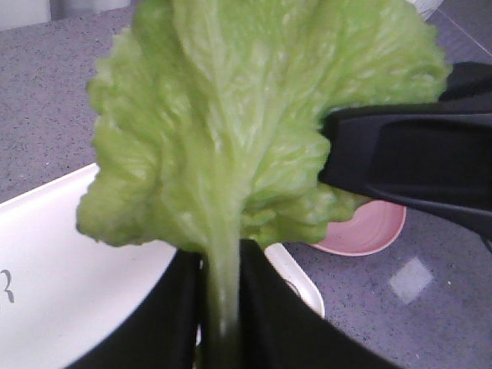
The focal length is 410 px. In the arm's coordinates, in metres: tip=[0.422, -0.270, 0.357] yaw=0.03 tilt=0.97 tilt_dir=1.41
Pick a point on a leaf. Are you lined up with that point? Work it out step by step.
Leaf: at (240, 107)
Where the gripper would land if it went straight down: (214, 267)
Gap right in the image ≈ -0.004 m
Gap up in the image ≈ 0.030 m
Image right, in the arm's axes = (cos(yaw), sin(yaw)) = (cos(0.03), sin(0.03)) = (1.000, 0.030)
Image up, in the arm's axes = (-sin(yaw), cos(yaw)) = (-0.030, 1.000)
Move = gap right · image right + gap up · image up = -0.004 · (1.000, 0.030) + 0.030 · (-0.030, 1.000) = (-0.005, 0.030) m
Target = tip + move = (0.422, -0.270) + (-0.005, 0.030) = (0.417, -0.240) m
Length of the move = √((-0.005)² + 0.030²) = 0.030 m
Lined up (within 0.02 m)? 0.030 ≥ 0.02, so no
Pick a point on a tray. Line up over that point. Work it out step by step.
Tray: at (49, 318)
Where the gripper would land if it went straight down: (214, 267)
Gap right in the image ≈ -0.060 m
Gap up in the image ≈ 0.038 m, after correcting for the viewing angle (in raw pixels, the point is below the landing spot)
Image right, in the arm's axes = (cos(yaw), sin(yaw)) = (cos(0.03), sin(0.03)) = (1.000, 0.030)
Image up, in the arm's axes = (-sin(yaw), cos(yaw)) = (-0.030, 1.000)
Move = gap right · image right + gap up · image up = -0.060 · (1.000, 0.030) + 0.038 · (-0.030, 1.000) = (-0.061, 0.036) m
Target = tip + move = (0.422, -0.270) + (-0.061, 0.036) = (0.361, -0.234) m
Length of the move = √((-0.061)² + 0.036²) = 0.071 m
Lined up already (within 0.02 m)? 0.071 ≥ 0.02, so no
